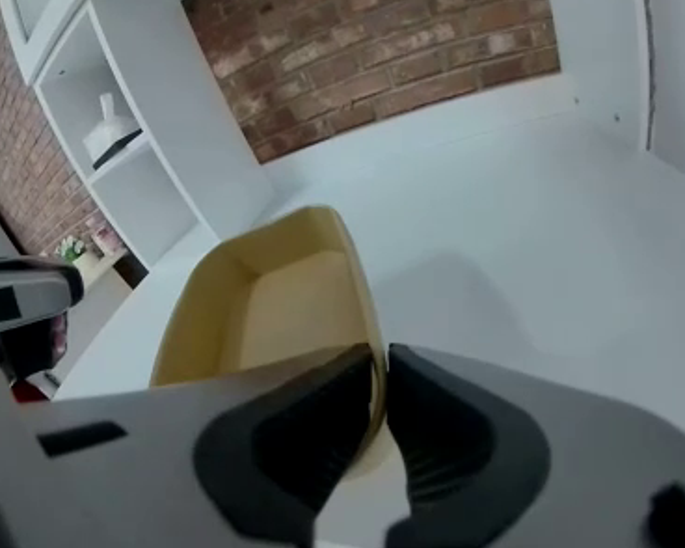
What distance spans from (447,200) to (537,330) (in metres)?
0.227

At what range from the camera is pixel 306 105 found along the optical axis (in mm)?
591

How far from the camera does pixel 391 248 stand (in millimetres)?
346

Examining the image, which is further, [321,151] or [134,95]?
[321,151]

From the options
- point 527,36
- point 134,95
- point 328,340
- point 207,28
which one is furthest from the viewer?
point 207,28

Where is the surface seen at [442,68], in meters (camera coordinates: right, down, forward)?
(0.211, -0.438, 0.474)

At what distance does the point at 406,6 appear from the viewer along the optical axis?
396 mm

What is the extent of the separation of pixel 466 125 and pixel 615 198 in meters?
0.331

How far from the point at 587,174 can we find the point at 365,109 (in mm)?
485

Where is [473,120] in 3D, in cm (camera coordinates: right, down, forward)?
(25.8, -29.6, 45.8)

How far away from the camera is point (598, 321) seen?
0.567 feet

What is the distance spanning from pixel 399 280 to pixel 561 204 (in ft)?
0.702

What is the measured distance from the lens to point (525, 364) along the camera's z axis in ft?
0.611

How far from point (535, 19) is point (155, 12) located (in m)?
0.778

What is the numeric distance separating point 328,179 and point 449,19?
440 mm

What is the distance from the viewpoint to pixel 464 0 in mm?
363

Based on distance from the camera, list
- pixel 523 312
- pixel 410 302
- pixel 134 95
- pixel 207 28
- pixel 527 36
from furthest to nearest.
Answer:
pixel 207 28 → pixel 527 36 → pixel 134 95 → pixel 410 302 → pixel 523 312

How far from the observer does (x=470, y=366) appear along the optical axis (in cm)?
9.6

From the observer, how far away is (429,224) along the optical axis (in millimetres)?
346

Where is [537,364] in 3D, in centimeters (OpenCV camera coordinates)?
(14.0, 7.3, 18.2)

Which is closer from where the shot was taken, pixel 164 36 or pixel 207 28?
pixel 164 36

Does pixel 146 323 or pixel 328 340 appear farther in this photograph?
pixel 146 323

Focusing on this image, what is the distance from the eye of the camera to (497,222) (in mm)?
295
